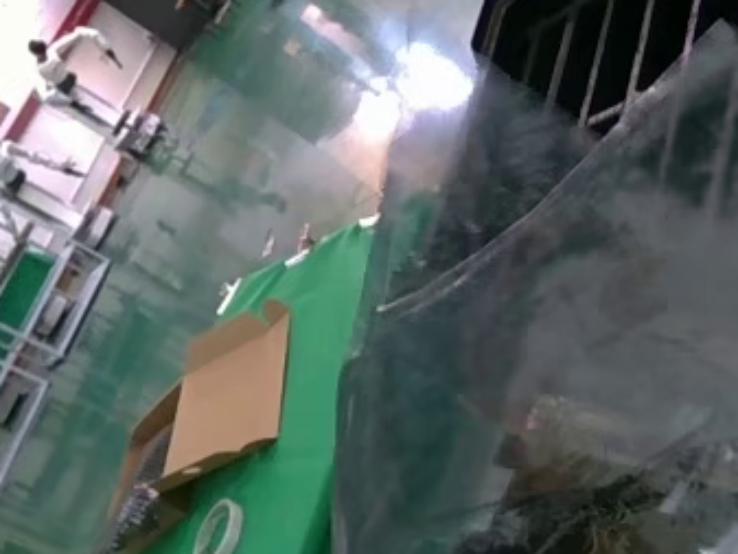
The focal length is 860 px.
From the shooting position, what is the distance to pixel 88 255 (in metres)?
6.938

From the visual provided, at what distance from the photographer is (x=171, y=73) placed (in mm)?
8094

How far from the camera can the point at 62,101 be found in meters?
7.234

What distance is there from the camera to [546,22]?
0.688m

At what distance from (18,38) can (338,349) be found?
24.641ft

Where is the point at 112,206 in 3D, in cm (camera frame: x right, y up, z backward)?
(-230.0, 62.6, -762.4)

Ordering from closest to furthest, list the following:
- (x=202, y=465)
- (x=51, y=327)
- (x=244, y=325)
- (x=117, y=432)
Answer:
(x=202, y=465) < (x=244, y=325) < (x=117, y=432) < (x=51, y=327)

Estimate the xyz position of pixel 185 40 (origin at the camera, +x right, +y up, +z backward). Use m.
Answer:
(-1.692, 2.165, -7.901)

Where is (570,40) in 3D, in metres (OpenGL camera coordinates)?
(0.147, 0.173, -0.650)

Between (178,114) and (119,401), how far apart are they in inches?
140.28

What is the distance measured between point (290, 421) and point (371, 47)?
357.0 centimetres

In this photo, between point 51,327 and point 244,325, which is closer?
point 244,325

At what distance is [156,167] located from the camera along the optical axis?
7358mm

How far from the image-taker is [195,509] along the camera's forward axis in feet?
3.734

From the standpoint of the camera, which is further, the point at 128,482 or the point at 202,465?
the point at 128,482

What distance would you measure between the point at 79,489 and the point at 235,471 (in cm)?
396.0

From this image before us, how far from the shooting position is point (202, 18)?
774.8 cm

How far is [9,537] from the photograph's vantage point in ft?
17.548

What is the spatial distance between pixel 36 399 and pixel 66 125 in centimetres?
260.4

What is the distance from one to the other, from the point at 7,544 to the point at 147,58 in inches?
179.19

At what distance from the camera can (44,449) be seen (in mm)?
5760

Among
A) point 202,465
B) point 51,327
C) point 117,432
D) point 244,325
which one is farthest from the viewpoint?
point 51,327
